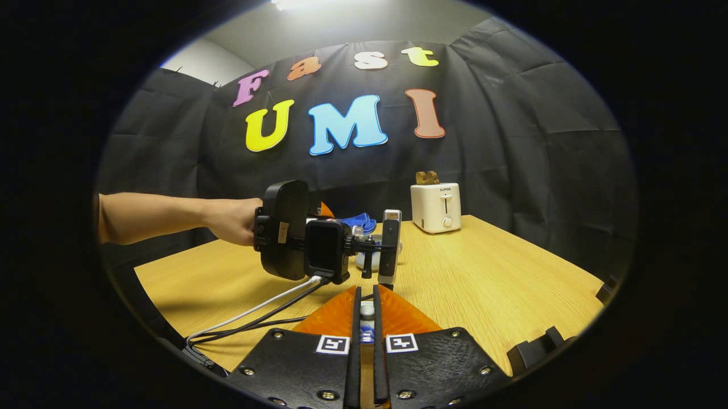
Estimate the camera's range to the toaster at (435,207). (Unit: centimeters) 50.0 centimeters
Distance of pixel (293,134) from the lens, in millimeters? 749 millimeters
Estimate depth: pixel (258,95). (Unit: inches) 29.5 inches
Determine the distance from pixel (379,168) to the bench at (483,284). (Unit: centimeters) 62.5 centimeters
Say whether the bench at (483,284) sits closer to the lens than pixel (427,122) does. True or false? true
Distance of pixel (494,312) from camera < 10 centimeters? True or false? false
